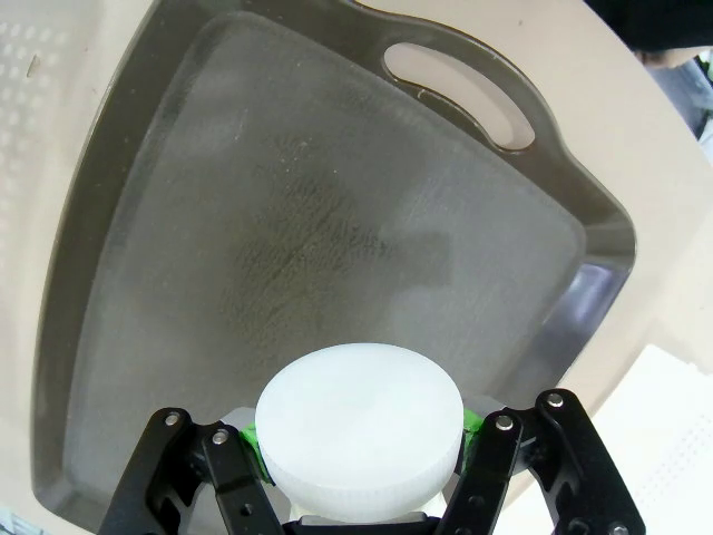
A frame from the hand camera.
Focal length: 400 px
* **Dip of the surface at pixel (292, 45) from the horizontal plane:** 2°
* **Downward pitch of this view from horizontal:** 69°
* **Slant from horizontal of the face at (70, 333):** 57°
